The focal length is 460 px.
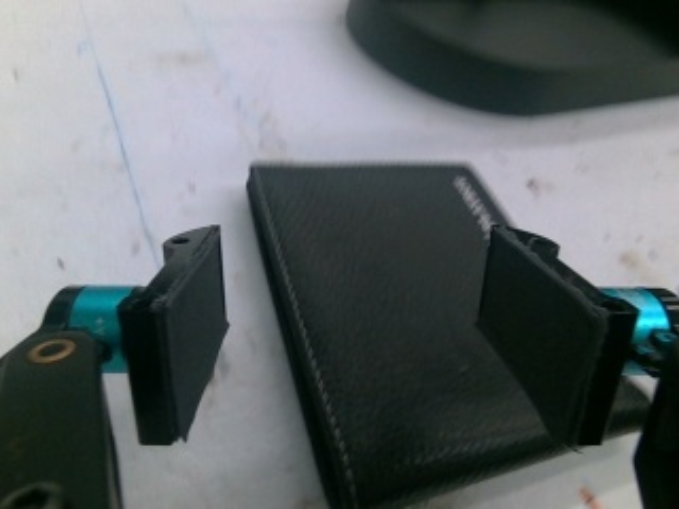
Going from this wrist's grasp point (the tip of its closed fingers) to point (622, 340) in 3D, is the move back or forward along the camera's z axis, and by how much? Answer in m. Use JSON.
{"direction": "back", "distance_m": 0.040}

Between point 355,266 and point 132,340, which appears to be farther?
point 355,266

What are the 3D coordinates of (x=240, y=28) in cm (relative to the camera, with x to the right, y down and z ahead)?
(-5.5, -12.5, 25.1)

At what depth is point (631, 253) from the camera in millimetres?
205

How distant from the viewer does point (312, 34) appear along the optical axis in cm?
26.5

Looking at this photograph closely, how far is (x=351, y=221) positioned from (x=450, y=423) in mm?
71

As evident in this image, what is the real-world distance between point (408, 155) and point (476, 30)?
164 mm

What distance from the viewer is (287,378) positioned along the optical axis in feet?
0.435

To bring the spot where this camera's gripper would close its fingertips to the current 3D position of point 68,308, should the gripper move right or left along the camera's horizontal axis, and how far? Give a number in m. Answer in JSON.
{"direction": "left", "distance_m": 0.049}

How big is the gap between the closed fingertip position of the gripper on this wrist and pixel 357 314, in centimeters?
2.3

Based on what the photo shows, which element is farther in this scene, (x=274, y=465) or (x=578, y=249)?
(x=578, y=249)

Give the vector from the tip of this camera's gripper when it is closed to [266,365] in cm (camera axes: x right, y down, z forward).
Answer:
(-2.5, 2.5, 2.0)

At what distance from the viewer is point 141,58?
0.214 m

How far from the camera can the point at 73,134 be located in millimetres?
173

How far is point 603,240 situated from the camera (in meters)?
0.206

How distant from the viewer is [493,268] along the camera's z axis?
0.343ft

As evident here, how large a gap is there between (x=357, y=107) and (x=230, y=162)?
78 mm

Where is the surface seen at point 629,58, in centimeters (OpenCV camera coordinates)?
(21.3, -14.5, 35.0)

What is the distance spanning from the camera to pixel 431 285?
0.470 ft

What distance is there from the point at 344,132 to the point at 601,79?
15.5 cm

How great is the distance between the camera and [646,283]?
0.195 metres

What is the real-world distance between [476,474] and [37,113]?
0.199m

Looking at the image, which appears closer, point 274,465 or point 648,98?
point 274,465

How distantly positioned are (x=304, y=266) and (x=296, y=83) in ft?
0.415

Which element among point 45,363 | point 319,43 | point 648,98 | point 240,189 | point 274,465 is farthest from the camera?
point 648,98

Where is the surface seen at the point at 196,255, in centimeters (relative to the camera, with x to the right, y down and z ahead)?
(-2.7, 0.0, 8.6)

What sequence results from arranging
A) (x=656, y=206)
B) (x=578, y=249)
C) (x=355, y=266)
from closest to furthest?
(x=355, y=266), (x=578, y=249), (x=656, y=206)
